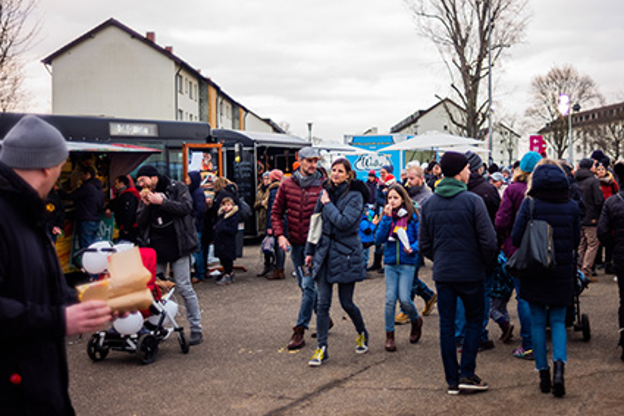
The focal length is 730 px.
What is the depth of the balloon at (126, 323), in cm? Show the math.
Edges: (112, 323), (143, 323)
Physical size ~ 30.6 cm
Size in the image = 143 - 112 = 31 px
Depth = focal length * physical size / size in the image = 730 * 30.6 / 31 = 720.6 cm
